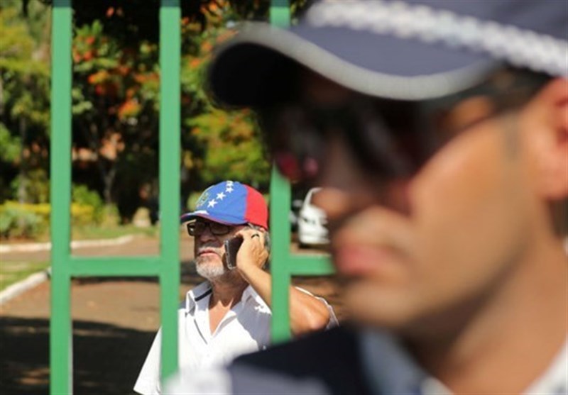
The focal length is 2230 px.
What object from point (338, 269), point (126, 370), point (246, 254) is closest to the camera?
point (338, 269)

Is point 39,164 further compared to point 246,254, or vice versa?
point 39,164

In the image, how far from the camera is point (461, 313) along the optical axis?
6.22ft

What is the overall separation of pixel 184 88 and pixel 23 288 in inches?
650

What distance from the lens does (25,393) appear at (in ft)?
51.1

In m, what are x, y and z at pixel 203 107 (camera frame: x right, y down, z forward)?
(-1.73, -1.93, 47.79)

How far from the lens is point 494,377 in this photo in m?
1.98

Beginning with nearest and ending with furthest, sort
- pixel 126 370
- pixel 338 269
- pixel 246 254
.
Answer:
1. pixel 338 269
2. pixel 246 254
3. pixel 126 370

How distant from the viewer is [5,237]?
4638 centimetres

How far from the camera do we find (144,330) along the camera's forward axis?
22401 millimetres

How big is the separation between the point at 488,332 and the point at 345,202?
0.20 meters

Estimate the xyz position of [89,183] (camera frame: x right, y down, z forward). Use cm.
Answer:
(-584, -43, 6705)

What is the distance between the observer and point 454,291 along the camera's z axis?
6.11ft

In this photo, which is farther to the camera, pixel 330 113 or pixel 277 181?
pixel 277 181

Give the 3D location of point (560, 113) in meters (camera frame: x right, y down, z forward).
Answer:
(0.24, -0.07, 1.93)

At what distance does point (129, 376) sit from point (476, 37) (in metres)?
15.5

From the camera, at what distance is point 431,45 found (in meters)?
1.82

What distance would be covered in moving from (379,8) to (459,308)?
263 millimetres

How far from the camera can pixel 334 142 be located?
1927mm

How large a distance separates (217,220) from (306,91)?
5.19 metres

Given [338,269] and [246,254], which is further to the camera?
[246,254]

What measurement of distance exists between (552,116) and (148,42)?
28.3 ft

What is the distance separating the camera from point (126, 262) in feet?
16.2
